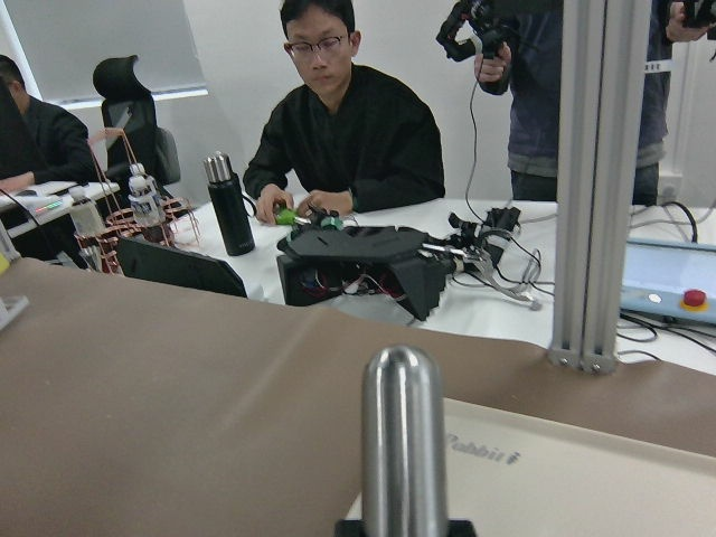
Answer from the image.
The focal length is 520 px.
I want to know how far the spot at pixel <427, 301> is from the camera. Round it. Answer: 87 centimeters
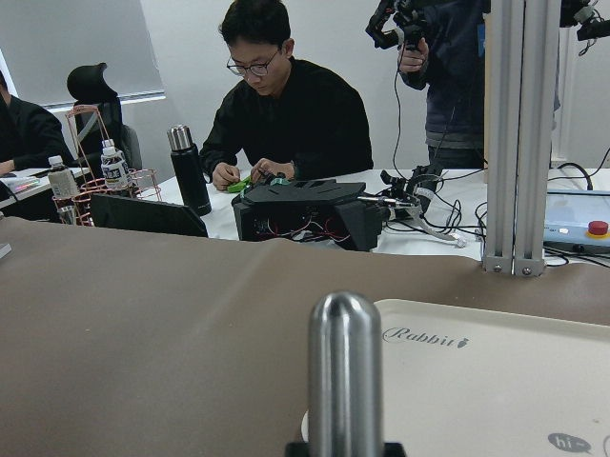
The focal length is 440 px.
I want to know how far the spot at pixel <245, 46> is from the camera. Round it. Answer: 135 centimeters
